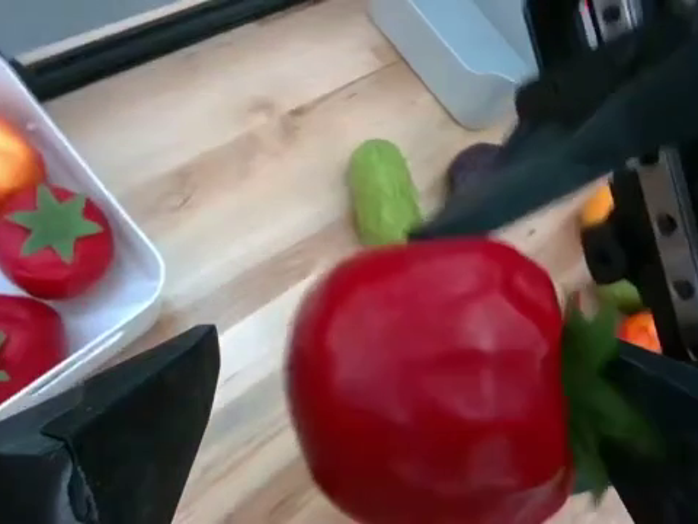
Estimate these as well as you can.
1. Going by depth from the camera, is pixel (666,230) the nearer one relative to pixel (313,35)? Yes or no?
Yes.
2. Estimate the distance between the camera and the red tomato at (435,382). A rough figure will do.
Looks like 0.08 m.
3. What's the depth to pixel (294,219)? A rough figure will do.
Approximately 0.38 m.
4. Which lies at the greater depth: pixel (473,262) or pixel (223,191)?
The farther one is pixel (223,191).
